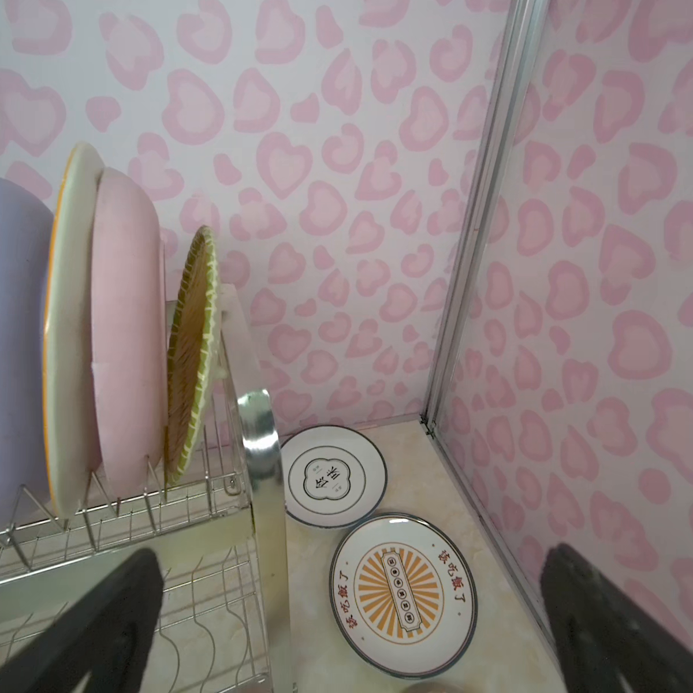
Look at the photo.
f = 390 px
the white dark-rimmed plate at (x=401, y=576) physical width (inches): 7.6
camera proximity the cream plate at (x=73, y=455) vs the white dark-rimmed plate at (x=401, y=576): cream plate
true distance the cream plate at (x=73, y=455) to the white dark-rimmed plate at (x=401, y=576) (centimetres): 49.0
